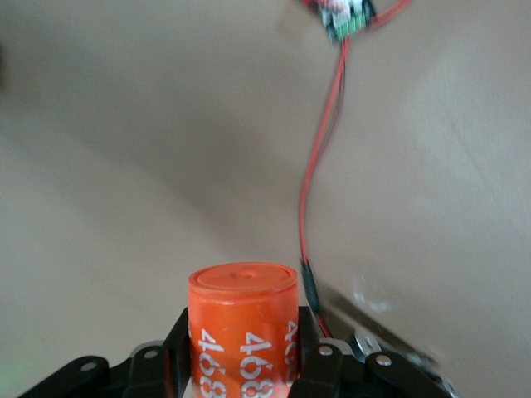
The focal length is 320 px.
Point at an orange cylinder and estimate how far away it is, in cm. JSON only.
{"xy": [242, 303], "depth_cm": 11.3}
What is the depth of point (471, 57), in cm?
22.8
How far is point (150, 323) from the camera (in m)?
0.367
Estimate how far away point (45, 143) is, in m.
0.313
